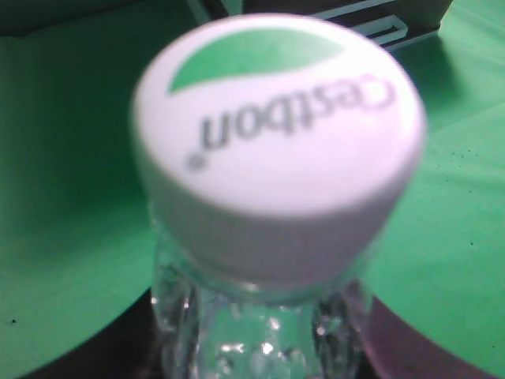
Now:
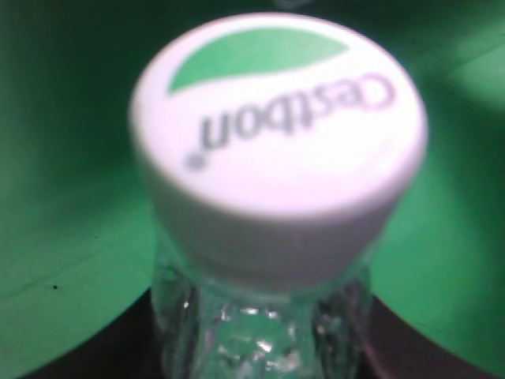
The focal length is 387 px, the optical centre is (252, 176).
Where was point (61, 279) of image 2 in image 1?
[19, 314]
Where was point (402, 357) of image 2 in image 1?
on the gripper
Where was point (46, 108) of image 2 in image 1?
[27, 157]
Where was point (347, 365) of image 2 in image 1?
on the gripper
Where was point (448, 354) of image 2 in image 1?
on the gripper
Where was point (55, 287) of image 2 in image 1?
[13, 321]
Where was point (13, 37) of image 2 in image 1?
[4, 92]
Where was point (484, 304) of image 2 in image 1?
hidden
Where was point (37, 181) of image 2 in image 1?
[8, 222]
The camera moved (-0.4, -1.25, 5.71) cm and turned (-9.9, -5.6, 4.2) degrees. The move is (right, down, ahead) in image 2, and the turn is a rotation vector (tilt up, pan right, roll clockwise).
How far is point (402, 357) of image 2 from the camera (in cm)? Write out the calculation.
In image 1: it moves with the camera, so can't triangulate
Depth ≈ 6.7 cm
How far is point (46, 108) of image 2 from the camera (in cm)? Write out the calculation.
In image 1: (27, 157)
Lens distortion: small
With the camera's turn undone = (27, 157) rotated by (9.9, 5.6, -4.2) degrees = (68, 106)
Disparity in x = 68 - 46 = 22 px
Pixels from centre = 68 - 252 = -184 px
Depth = (focal length * move right - pixels from centre * move ahead) / disparity = (387 * (-0.4) - (-184) * 5.71) / 22 = (-154.8 - (-1050.64)) / 22 = 895.84 / 22 = 40.7 cm
